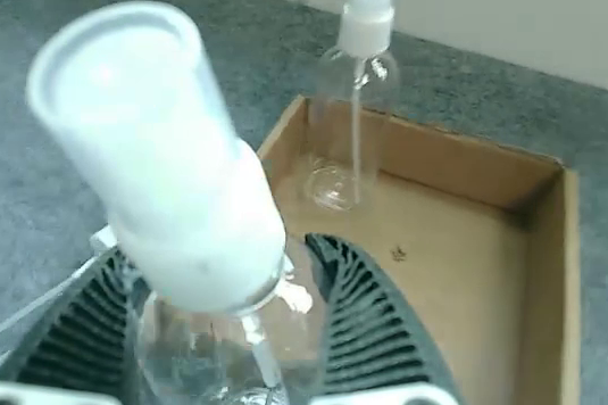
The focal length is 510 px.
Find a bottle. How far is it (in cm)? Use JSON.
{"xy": [356, 77], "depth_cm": 23.7}
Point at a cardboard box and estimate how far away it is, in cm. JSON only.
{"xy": [469, 225], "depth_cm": 28.6}
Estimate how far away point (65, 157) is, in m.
0.323
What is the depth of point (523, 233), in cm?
28.2
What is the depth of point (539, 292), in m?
0.239
